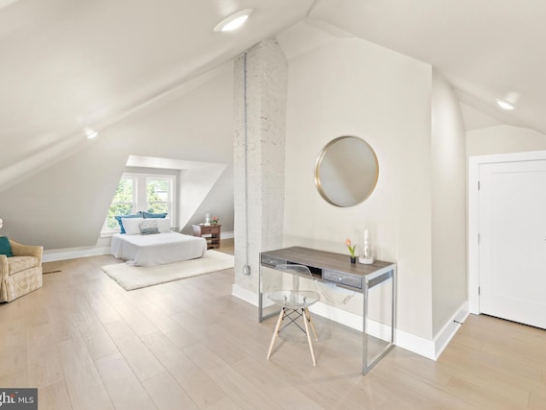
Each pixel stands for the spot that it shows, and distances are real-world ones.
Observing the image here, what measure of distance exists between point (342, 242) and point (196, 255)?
410 centimetres

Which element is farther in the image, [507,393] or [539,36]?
[507,393]

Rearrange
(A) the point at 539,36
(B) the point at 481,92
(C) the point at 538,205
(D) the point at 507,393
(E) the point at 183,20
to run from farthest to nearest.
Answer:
1. (C) the point at 538,205
2. (B) the point at 481,92
3. (D) the point at 507,393
4. (E) the point at 183,20
5. (A) the point at 539,36

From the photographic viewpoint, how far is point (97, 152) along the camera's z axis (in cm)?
469

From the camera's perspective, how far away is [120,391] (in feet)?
6.51

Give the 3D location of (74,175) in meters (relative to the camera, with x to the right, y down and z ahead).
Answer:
(-3.42, -0.51, 4.85)

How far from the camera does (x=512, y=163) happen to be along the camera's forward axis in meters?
3.03

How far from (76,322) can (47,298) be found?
1.18 metres

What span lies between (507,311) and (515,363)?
3.38 ft

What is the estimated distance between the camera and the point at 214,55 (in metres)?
2.55

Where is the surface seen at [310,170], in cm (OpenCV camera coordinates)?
(45, -42, 334)

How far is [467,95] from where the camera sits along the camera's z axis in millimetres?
2780

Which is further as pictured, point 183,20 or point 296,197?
point 296,197

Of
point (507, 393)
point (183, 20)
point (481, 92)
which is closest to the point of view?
point (183, 20)

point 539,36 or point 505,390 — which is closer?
point 539,36

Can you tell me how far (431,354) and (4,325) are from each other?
168 inches

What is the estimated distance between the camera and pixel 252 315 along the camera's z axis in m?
3.28

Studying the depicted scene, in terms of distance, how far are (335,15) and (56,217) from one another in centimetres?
589

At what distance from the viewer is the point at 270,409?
1813mm

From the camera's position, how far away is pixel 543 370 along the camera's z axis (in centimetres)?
220

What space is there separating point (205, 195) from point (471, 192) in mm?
5804

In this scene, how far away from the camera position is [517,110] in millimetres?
2350

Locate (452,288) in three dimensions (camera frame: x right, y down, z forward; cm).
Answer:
(191, 89, 292)
